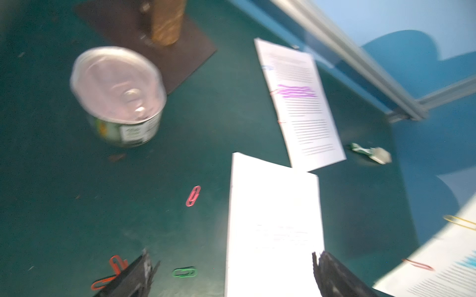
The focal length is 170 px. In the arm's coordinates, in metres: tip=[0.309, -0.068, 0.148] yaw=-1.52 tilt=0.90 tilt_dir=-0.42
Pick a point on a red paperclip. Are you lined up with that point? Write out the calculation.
Red paperclip: at (194, 195)
Where the gripper would land if it went straight down: (180, 235)
Offset right in the picture: about 0.013 m
Offset up in the picture: about 0.046 m
Picture right, in the arm's axes = (cos(yaw), sin(yaw)) = (cos(-1.52), sin(-1.52)) = (0.051, -0.999)
Picture up, in the arm's axes = (-sin(yaw), cos(yaw)) = (0.999, 0.051)
Move = offset right * picture right + offset up * picture up = 0.013 * (0.051, -0.999) + 0.046 * (0.999, 0.051) = (0.047, -0.011) m
Target = tip + move = (0.309, -0.068) + (0.047, -0.011) = (0.356, -0.079) m
Distance to move = sqrt(0.047^2 + (-0.011)^2) = 0.048 m
Lined up (within 0.02 m)? 0.048 >= 0.02, so no
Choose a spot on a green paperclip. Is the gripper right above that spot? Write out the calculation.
Green paperclip: at (187, 271)
Where the gripper would land if it went straight down: (180, 235)
Offset right in the picture: about 0.012 m
Offset up in the picture: about -0.040 m
Picture right, in the arm's axes = (cos(yaw), sin(yaw)) = (cos(-1.52), sin(-1.52)) = (0.051, -0.999)
Picture up, in the arm's axes = (-sin(yaw), cos(yaw)) = (0.999, 0.051)
Move = offset right * picture right + offset up * picture up = 0.012 * (0.051, -0.999) + (-0.040) * (0.999, 0.051) = (-0.039, -0.014) m
Target = tip + move = (0.309, -0.068) + (-0.039, -0.014) = (0.270, -0.082) m
Distance to move = sqrt((-0.039)^2 + (-0.014)^2) = 0.041 m
Lined up (within 0.02 m)? 0.041 >= 0.02, so no
